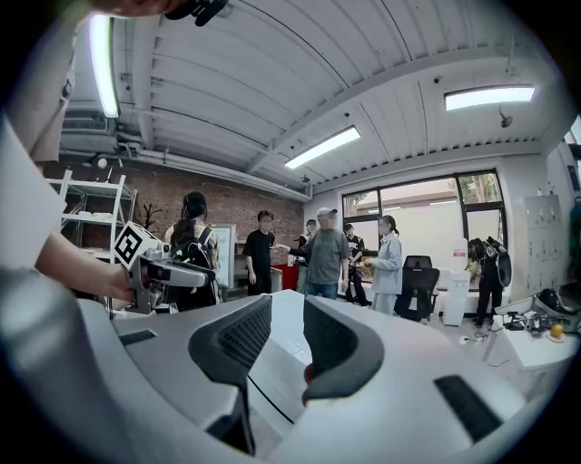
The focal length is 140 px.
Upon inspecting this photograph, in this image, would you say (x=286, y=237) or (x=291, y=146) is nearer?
(x=291, y=146)

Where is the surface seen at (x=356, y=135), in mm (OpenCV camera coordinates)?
(783, -1135, 1350)

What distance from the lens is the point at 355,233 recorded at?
3251 millimetres

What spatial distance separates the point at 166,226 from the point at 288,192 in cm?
264.8

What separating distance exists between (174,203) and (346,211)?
3.802m

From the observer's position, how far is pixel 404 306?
4.273 ft

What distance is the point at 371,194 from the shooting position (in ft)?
9.687

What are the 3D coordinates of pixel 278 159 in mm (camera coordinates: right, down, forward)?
(-248, -1422, 2574)

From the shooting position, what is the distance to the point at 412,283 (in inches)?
49.80

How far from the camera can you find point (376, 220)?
286.3 cm

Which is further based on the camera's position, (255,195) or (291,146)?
(255,195)

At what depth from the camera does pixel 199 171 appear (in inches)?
82.36

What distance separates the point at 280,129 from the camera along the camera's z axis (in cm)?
175.1

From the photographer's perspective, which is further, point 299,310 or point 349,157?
point 349,157

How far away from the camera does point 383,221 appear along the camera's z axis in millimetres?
1462

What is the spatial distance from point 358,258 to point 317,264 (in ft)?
4.584

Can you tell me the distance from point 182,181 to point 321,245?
263.4 cm
